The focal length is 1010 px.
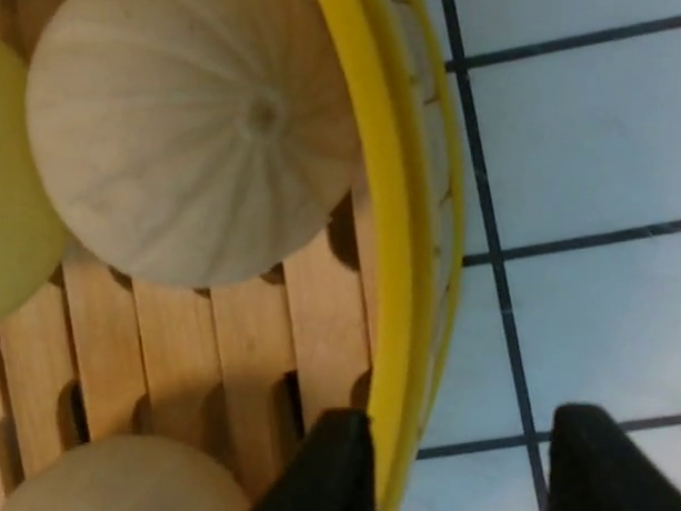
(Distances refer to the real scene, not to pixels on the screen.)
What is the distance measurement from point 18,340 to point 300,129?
8.1cm

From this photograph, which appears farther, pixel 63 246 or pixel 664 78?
pixel 664 78

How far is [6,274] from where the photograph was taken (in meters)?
0.156

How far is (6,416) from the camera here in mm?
197

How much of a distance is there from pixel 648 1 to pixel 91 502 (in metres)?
0.132

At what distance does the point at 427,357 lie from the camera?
0.469 ft

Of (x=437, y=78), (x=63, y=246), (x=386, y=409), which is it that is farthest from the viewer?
(x=437, y=78)

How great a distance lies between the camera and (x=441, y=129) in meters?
0.180

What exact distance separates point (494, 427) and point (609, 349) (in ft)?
0.094

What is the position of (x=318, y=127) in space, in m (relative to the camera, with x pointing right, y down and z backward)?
(-0.003, -0.018, -0.142)

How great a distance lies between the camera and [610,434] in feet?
0.342

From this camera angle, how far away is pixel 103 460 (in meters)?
0.174

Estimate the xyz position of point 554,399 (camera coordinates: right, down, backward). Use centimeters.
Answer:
(4.4, 2.9, -20.4)

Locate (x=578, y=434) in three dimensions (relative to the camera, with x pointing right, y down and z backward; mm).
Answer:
(25, 19, -104)

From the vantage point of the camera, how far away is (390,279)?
0.137m

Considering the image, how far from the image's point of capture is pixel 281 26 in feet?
0.460

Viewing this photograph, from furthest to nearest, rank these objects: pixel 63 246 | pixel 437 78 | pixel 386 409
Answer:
pixel 437 78 → pixel 63 246 → pixel 386 409

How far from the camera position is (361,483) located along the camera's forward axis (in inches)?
4.01

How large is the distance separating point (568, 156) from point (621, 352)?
0.135 feet

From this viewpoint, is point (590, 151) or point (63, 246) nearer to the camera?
point (63, 246)

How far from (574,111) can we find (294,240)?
2.79 inches

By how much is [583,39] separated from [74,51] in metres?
0.097

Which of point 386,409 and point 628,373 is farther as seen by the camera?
point 628,373
